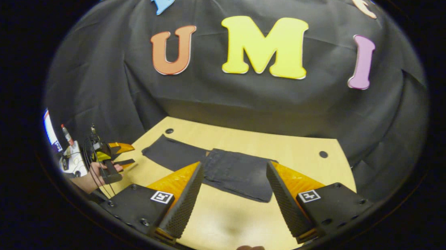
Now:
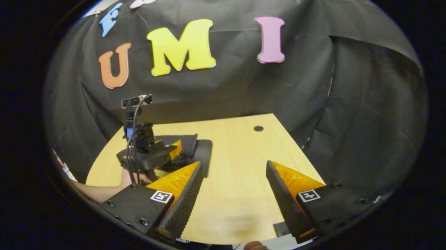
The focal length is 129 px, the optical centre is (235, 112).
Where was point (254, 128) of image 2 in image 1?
[319, 153]
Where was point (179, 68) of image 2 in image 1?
[259, 70]
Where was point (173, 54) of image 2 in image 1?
[255, 51]
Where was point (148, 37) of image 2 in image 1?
[223, 23]
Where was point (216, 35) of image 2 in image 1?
[309, 42]
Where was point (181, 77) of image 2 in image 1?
[259, 82]
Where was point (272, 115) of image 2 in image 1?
[336, 141]
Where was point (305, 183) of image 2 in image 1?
on the gripper
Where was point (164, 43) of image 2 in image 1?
[245, 35]
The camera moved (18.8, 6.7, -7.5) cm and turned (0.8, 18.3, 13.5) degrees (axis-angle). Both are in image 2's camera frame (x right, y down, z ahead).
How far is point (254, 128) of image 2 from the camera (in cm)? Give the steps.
In image 1: (319, 153)
Lens distortion: too large to triangulate
Depth: about 71.0 cm
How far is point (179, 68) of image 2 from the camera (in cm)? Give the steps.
In image 1: (259, 70)
Lens distortion: too large to triangulate
Depth: about 59.4 cm
